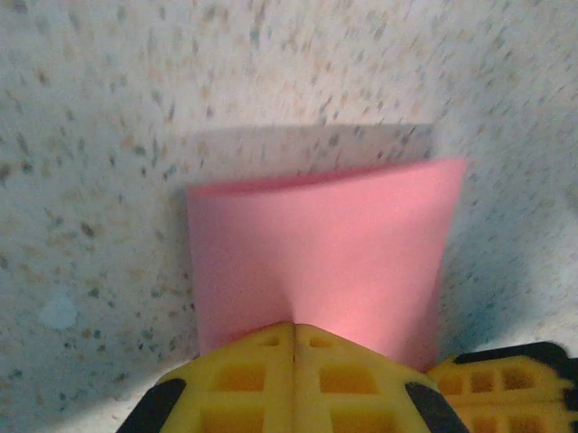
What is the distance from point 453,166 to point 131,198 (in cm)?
11.0

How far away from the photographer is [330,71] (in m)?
0.100

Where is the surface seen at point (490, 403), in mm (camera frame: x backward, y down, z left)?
(-117, 63, -68)

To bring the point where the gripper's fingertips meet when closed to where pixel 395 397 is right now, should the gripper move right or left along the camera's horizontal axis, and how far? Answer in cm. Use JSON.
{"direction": "right", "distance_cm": 1.7}

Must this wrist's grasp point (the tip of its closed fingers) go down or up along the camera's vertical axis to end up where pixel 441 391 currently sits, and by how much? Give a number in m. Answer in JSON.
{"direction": "down", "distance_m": 0.034}

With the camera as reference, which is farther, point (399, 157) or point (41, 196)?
point (399, 157)

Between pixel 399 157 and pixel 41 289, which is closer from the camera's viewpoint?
pixel 41 289

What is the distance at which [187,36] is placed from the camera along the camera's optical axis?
0.265ft

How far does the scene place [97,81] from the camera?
0.074 m

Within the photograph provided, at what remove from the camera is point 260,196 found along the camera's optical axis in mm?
92

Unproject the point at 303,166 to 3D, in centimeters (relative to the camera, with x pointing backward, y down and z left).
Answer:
(-10.2, -1.4, -0.4)

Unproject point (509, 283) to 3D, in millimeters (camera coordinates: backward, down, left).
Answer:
(-168, 33, -106)

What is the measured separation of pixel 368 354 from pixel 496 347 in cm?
13.6

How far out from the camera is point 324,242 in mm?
106

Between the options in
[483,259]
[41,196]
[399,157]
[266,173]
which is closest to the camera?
[41,196]

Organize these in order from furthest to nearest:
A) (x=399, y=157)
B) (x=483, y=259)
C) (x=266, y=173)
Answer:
(x=483, y=259), (x=399, y=157), (x=266, y=173)

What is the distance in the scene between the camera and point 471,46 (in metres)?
0.126

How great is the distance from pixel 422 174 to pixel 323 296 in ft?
0.175

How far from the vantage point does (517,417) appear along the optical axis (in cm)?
10.9

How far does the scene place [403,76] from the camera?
0.113m

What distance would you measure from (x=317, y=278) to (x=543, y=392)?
83 millimetres

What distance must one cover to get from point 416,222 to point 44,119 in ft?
0.368

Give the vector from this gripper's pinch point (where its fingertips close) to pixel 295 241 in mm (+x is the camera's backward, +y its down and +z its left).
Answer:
(-8, -27, -1)

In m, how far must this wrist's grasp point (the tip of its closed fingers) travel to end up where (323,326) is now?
0.024

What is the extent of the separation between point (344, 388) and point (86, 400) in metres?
0.063

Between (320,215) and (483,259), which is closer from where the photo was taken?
(320,215)

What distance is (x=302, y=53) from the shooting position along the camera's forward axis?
0.095 meters
